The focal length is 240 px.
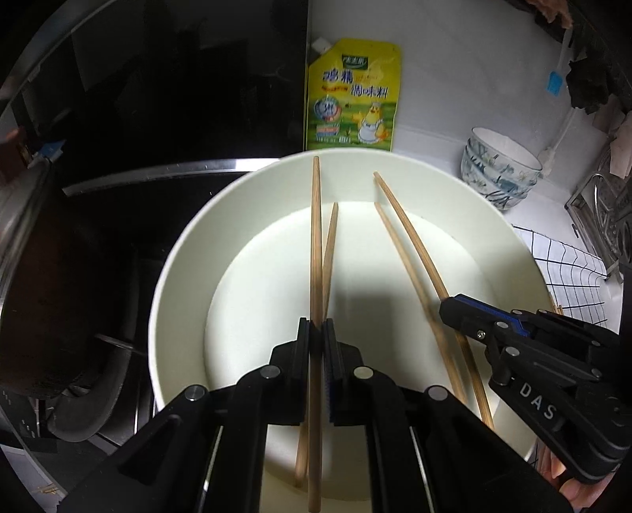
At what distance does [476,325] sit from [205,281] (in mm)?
180

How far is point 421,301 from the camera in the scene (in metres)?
0.18

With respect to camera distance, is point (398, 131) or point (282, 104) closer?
point (282, 104)

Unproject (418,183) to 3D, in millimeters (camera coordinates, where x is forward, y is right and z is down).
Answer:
(205, 97, -76)

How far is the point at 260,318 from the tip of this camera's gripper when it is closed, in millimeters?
56

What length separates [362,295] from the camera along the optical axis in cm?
18.4

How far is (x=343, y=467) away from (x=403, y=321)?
11.7 cm

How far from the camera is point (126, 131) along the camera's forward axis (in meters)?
0.23

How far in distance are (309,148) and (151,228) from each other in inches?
9.16

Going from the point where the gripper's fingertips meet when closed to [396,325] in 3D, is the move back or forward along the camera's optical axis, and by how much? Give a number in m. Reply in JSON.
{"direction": "forward", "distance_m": 0.043}

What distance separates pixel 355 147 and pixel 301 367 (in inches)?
12.10

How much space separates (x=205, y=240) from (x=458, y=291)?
0.692 ft

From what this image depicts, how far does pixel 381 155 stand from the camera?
0.634ft

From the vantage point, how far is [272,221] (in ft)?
0.69

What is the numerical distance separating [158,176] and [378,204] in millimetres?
309

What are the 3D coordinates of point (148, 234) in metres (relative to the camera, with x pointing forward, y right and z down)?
(0.231, -0.193, -0.034)

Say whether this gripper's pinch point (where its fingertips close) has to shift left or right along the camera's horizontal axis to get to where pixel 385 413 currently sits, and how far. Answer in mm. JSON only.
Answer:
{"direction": "right", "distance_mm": 20}

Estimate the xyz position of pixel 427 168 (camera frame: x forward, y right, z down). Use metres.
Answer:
(0.191, 0.102, -0.088)

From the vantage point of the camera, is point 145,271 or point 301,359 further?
point 145,271

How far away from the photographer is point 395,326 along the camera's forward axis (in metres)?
0.17

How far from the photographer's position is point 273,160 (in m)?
0.29

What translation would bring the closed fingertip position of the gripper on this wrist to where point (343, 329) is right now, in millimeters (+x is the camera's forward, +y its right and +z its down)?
(39, 20, 12)

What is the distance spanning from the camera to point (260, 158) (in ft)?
0.94

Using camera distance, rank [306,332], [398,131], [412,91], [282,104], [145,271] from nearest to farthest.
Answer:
[306,332], [145,271], [282,104], [412,91], [398,131]

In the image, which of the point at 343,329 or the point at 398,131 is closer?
the point at 343,329

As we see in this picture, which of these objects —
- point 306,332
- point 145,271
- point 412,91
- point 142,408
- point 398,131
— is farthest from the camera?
point 398,131

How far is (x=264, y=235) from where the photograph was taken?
0.21 m
